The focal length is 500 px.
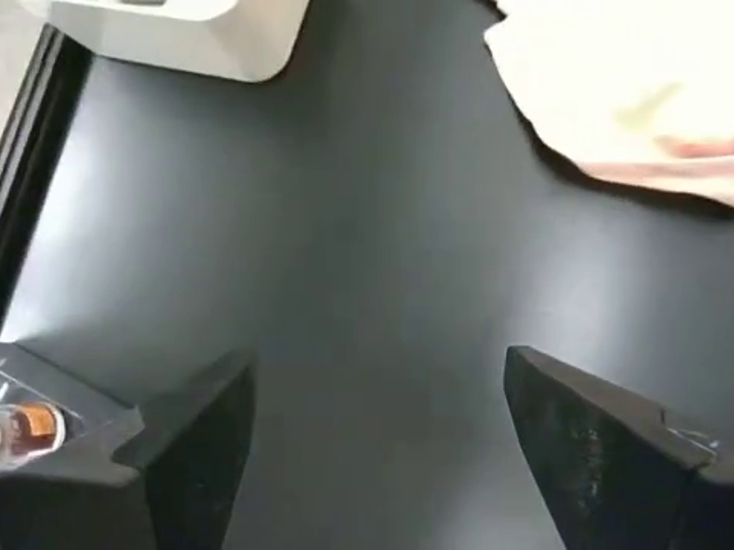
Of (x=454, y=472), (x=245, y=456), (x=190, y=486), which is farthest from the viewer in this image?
(x=454, y=472)

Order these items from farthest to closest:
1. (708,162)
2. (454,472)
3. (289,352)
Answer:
(289,352), (454,472), (708,162)

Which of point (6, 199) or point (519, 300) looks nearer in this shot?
point (519, 300)

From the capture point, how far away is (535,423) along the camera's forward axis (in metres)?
0.093

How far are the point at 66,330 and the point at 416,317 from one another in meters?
0.252

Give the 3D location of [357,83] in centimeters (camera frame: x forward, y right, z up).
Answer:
(33.0, -0.7, 12.8)

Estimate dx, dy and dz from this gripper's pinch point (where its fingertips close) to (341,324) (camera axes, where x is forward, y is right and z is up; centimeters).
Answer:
(19.7, -2.0, -1.1)

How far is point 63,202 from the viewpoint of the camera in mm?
361

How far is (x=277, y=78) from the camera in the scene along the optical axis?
1.121ft

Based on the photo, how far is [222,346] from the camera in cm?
32.0

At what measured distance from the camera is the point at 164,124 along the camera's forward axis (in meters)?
0.354

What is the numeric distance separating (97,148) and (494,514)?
1.205 ft

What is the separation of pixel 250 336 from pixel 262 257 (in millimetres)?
53

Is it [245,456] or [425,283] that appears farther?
[425,283]

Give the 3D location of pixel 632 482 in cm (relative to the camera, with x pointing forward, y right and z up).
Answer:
(6.8, 3.5, -2.8)

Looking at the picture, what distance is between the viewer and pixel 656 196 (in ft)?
0.928

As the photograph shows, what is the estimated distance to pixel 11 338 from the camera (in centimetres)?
35.3

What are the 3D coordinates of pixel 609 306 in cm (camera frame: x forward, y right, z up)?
(27.9, 13.3, -1.7)

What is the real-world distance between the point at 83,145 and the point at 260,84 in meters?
0.148

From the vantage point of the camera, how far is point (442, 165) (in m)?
0.310

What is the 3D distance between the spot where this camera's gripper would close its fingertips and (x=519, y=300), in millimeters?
197

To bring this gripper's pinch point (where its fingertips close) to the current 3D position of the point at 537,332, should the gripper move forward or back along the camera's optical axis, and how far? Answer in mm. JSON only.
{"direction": "forward", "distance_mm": 174}

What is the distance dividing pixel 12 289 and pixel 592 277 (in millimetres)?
402

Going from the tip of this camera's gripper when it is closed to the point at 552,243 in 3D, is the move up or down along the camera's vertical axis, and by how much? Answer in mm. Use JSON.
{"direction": "up", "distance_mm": 38}

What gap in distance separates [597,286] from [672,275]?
0.124 feet

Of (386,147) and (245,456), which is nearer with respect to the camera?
(245,456)

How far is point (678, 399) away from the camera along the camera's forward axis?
26.6cm
